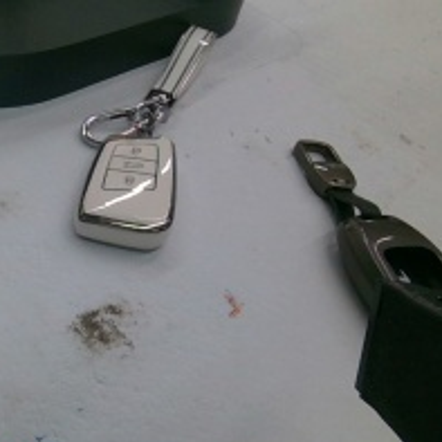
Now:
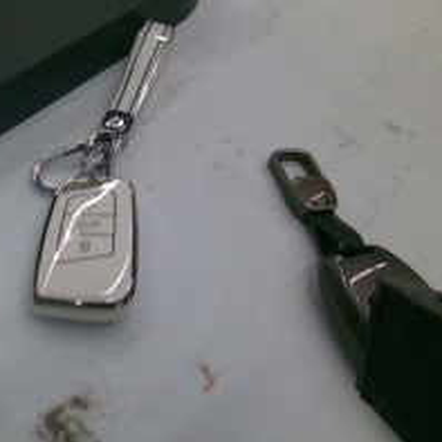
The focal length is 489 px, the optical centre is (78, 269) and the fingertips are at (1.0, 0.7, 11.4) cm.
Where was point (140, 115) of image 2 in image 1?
[180, 98]
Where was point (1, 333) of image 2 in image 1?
[44, 246]
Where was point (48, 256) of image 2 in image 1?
[94, 187]
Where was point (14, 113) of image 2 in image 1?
[69, 79]
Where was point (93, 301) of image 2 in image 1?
[133, 226]
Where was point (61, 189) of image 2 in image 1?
[108, 139]
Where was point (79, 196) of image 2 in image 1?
[126, 144]
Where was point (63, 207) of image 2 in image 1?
[111, 150]
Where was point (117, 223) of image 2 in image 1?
[159, 167]
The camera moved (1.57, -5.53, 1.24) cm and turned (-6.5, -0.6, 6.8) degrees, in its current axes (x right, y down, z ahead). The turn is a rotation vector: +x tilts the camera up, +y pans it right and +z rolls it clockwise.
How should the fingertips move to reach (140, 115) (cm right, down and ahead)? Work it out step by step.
Match in image 1: (180, 98)
Lens distortion: small
With the camera's turn undone = (180, 98) rotated by (6.5, 0.6, -6.8) degrees = (165, 21)
Disparity in y = 21 − 115 = -94 px
Pixels from centre = 21 − 269 = -248 px
Depth = (focal length × move down − pixels from centre × move ahead) ÷ disparity = (489 × (-5.53) − (-248) × 1.24) ÷ (-94) = (-2704.17 − (-307.52)) ÷ (-94) = -2396.65 ÷ (-94) = 25.5 cm
Right of the camera = (x − centre x) × depth ÷ focal length = (140 − 78) × 25.5 ÷ 489 = 3.2 cm
Down from the camera = (y − centre y) × depth ÷ focal length = (115 − 269) × 25.5 ÷ 489 = -8.0 cm
Offset = (right, down, depth) − fingertips = (3.2, -8.0, 25.5) − (1.0, 0.7, 11.4) = (2.2, -8.7, 14.1) cm
Between the fingers? no
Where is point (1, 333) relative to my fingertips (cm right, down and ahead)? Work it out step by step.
Match in image 1: (44, 246)
Lens distortion: small
With the camera's turn undone = (44, 246) rotated by (6.5, 0.6, -6.8) degrees = (43, 194)
Disparity in y = 194 − 333 = -139 px
Pixels from centre = 194 − 269 = -75 px
Depth = (focal length × move down − pixels from centre × move ahead) ÷ disparity = (489 × (-5.53) − (-75) × 1.24) ÷ (-139) = (-2704.17 − (-93)) ÷ (-139) = -2611.17 ÷ (-139) = 18.8 cm
Right of the camera = (x − centre x) × depth ÷ focal length = (1 − 78) × 18.8 ÷ 489 = -3.0 cm
Down from the camera = (y − centre y) × depth ÷ focal length = (333 − 269) × 18.8 ÷ 489 = 2.5 cm
Offset = (right, down, depth) − fingertips = (-3.0, 2.5, 18.8) − (1.0, 0.7, 11.4) = (-4.0, 1.8, 7.4) cm
Between the fingers? no
